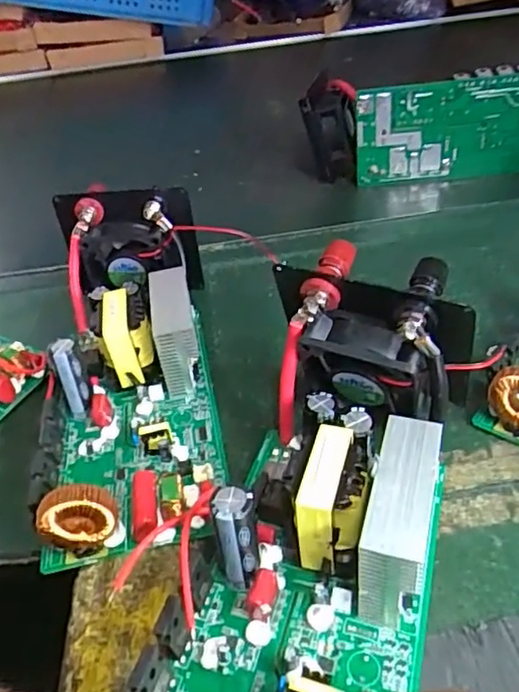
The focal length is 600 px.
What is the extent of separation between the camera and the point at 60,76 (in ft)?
3.897

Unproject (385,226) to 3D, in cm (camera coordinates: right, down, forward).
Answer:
(10.9, -10.3, 51.0)

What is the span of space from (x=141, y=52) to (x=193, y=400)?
1008 millimetres

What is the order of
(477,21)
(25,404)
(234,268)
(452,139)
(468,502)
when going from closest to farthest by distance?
(468,502), (25,404), (234,268), (452,139), (477,21)

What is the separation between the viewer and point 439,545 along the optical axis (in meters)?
0.283

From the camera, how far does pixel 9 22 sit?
3.609ft

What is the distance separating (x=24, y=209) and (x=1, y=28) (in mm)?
371

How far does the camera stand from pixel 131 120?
123.8 cm

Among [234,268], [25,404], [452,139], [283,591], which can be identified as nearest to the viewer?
[283,591]

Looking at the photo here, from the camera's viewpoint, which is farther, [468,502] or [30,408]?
[30,408]

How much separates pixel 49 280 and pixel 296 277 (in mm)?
284

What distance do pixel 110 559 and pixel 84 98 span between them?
3.803ft

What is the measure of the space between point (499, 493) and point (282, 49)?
1096mm

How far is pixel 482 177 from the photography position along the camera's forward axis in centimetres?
57.8

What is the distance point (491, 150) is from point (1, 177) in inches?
42.16

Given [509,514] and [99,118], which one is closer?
[509,514]

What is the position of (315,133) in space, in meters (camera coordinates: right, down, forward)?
(0.055, -0.206, 0.567)

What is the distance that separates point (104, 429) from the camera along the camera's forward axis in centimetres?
35.3

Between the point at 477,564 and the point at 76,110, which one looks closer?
the point at 477,564

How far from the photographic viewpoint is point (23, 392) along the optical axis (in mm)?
390

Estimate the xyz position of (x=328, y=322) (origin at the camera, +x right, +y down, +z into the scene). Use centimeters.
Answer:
(3.5, -1.2, 30.1)

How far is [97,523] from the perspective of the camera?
0.282m

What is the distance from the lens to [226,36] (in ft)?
3.803
